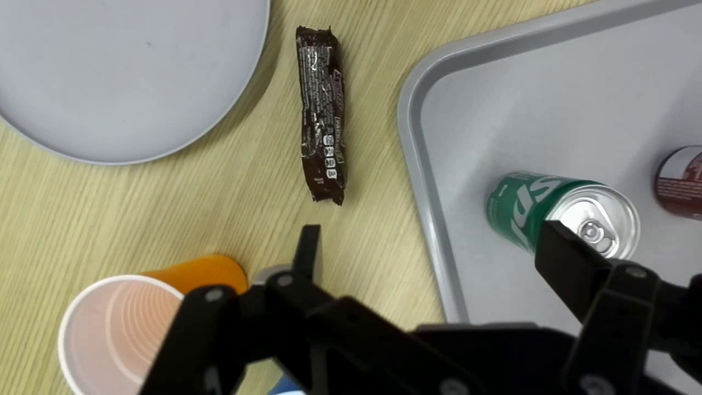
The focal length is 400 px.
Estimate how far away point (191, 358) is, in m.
0.087
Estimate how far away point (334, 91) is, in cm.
30.4
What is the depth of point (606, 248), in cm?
22.7
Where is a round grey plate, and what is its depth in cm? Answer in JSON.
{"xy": [126, 77], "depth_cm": 33.3}
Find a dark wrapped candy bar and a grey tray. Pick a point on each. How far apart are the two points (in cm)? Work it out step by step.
Dark wrapped candy bar: at (323, 117), depth ≈ 30.2 cm
Grey tray: at (493, 110), depth ≈ 32.7 cm
Difference in the image plane ≈ 13.7 cm
Depth difference = 32.7 - 30.2 = 2.5 cm
Total distance = sqrt(difference in the image plane^2 + depth difference^2) = sqrt(13.7^2 + 2.5^2) = 13.9 cm
